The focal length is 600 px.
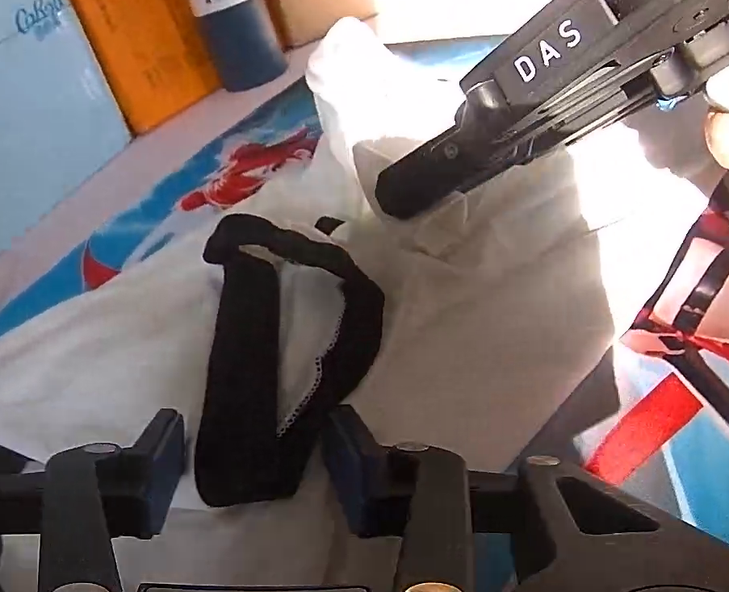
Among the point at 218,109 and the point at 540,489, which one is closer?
the point at 540,489

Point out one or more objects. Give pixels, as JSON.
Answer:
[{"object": "printed mat", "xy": [726, 366]}]

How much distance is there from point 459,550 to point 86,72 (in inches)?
20.23

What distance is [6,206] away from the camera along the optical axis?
40.9 centimetres

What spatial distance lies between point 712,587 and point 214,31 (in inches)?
20.85

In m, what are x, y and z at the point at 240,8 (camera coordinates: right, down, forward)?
(-0.101, -0.252, 0.476)

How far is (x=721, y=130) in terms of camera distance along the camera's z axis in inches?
5.90

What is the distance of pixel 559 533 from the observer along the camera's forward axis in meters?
0.077

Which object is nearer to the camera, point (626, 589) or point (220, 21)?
point (626, 589)

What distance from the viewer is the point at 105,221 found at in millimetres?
354

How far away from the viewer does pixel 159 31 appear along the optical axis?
19.43 inches

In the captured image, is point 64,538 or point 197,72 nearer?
point 64,538

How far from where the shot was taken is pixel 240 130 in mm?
408

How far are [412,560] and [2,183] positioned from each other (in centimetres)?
45.6

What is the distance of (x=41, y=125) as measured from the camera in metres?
0.430

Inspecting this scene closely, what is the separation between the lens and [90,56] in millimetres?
461

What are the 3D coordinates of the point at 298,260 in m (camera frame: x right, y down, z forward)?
(-0.025, -0.013, 0.225)

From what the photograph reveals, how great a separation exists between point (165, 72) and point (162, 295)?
1.167ft
